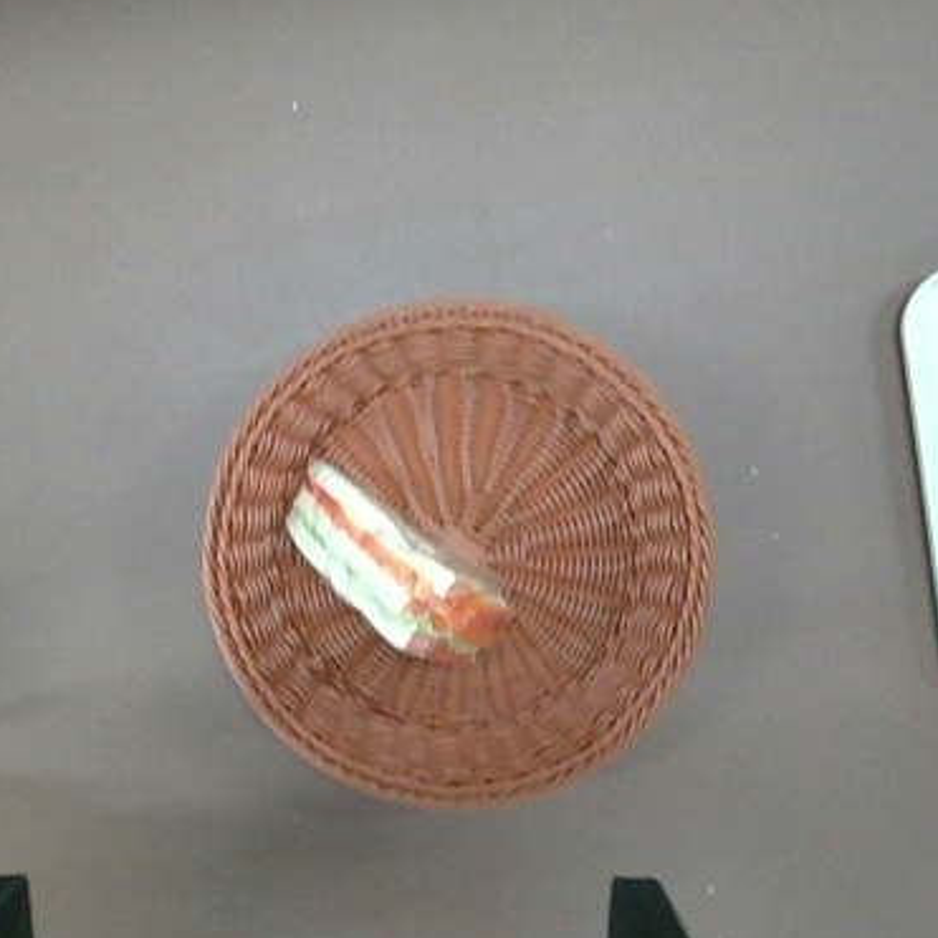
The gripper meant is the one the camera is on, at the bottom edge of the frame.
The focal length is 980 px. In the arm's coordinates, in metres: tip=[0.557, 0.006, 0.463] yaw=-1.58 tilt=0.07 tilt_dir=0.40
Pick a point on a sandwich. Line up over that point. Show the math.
Sandwich: at (395, 560)
Spot straight below the gripper: (391, 612)
Error right in the picture ≈ 0.002 m
Error up in the picture ≈ 0.025 m
Picture right, in the arm's axes = (cos(yaw), sin(yaw)) = (cos(-1.58), sin(-1.58)) = (-0.009, -1.000)
Picture up, in the arm's axes = (-sin(yaw), cos(yaw)) = (1.000, -0.009)
Move = error right × picture right + error up × picture up = 0.002 × (-0.009, -1.000) + 0.025 × (1.000, -0.009) = (0.025, -0.002) m
Target = tip + move = (0.557, 0.006) + (0.025, -0.002) = (0.582, 0.004) m
Distance to move = √(0.025² + (-0.002)²) = 0.025 m
Lined up before moving (within 0.02 m)? 0.025 ≥ 0.02, so no
